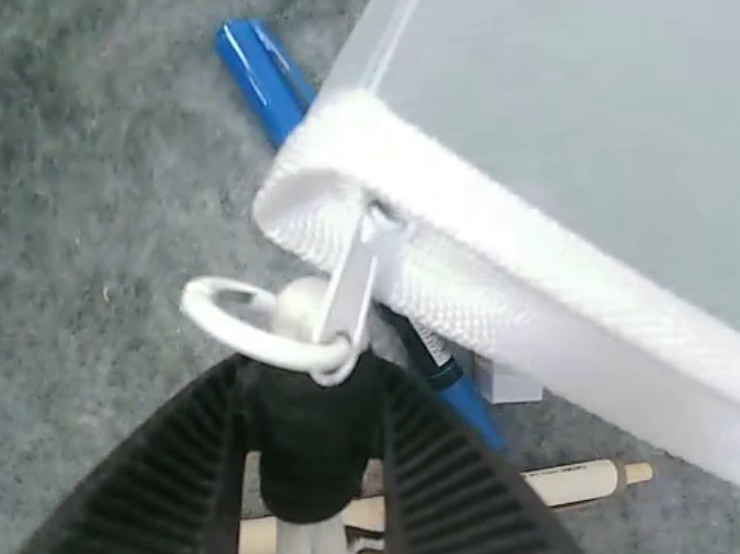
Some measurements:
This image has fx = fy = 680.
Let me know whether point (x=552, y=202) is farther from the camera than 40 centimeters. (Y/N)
N
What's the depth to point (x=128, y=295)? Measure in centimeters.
18.5
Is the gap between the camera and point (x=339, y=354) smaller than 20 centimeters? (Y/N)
Y
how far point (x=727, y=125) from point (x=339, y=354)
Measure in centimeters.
16.7
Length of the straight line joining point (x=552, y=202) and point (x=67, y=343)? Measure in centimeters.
14.2
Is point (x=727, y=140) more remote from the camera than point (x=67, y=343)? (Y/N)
Y
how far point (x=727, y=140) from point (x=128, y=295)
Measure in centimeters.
18.5
